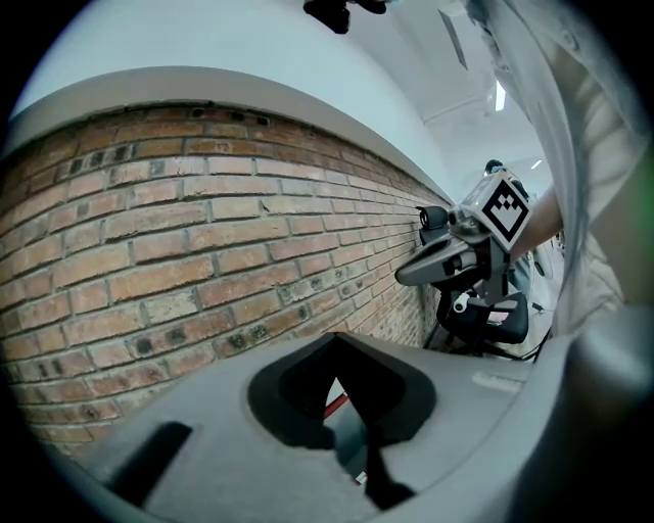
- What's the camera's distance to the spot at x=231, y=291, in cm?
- 29.9 centimetres
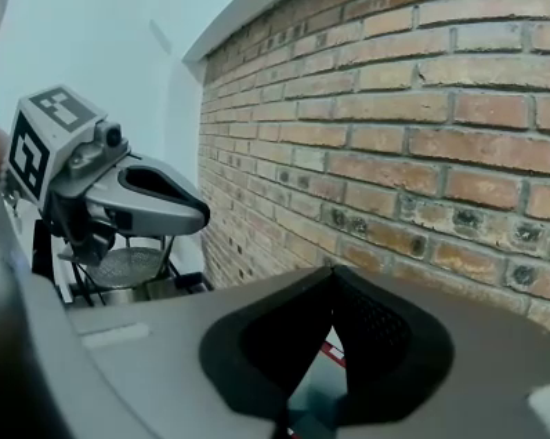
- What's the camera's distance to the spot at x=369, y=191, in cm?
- 36.2 centimetres
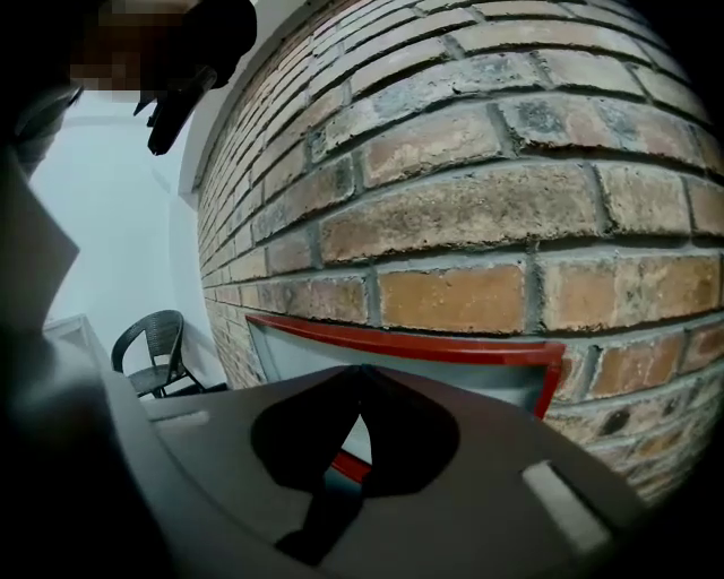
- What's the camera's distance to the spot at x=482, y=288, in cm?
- 10.1 centimetres
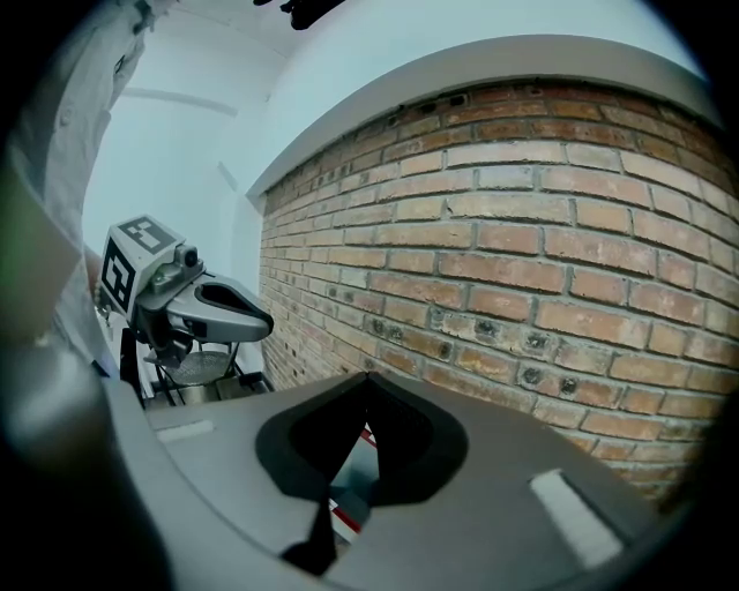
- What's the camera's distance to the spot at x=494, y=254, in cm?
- 27.3 centimetres
